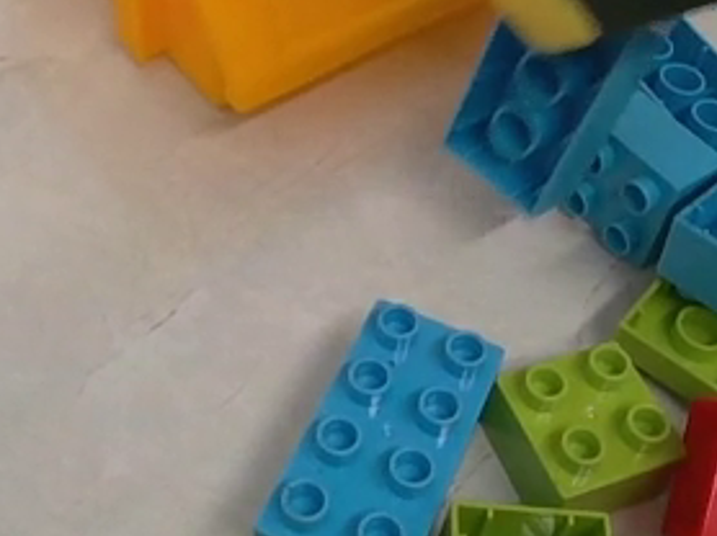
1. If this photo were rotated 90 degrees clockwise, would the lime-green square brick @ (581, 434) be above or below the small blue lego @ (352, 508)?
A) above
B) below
B)
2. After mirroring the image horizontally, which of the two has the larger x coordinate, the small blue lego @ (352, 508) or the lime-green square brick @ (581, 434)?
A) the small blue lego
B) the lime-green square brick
A)
